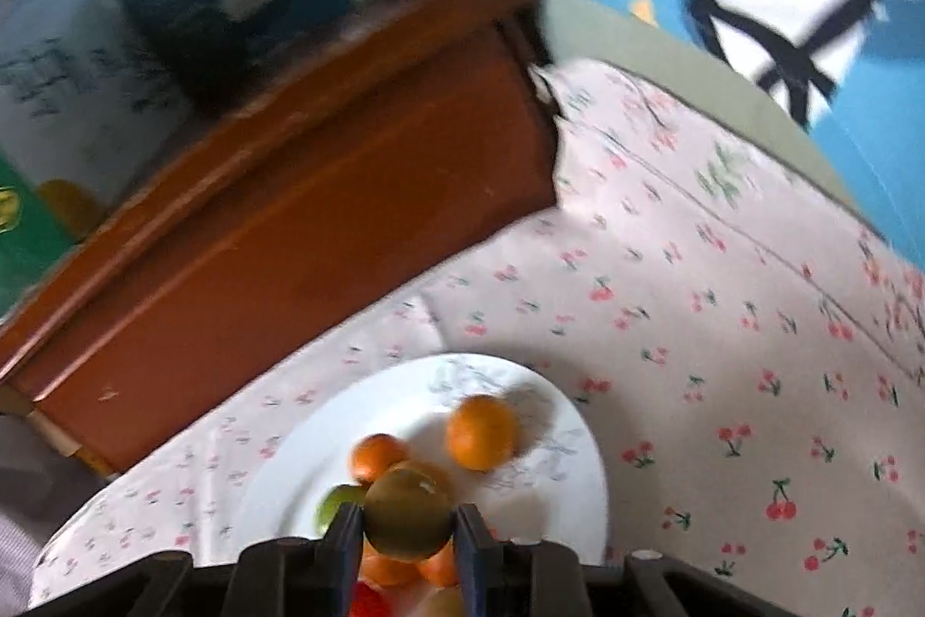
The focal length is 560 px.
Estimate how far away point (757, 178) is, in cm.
16.5
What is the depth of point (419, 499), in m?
0.139
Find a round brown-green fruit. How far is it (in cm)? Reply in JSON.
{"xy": [407, 513], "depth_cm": 13.7}
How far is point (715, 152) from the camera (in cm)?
18.2
